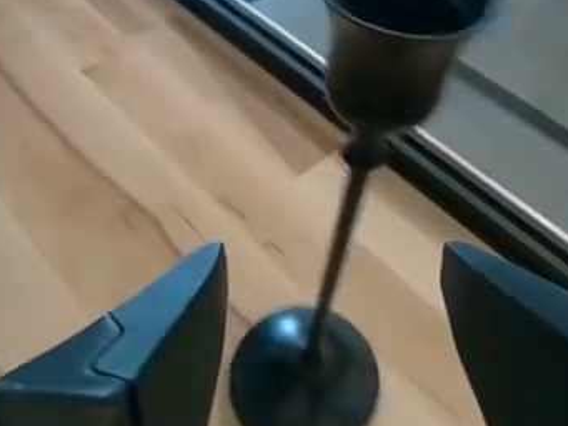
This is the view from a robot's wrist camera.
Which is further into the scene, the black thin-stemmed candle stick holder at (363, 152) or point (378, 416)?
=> point (378, 416)
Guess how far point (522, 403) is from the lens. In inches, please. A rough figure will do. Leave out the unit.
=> 3
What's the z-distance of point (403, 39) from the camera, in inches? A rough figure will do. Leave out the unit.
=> 3
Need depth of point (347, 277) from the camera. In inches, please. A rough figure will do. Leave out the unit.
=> 11
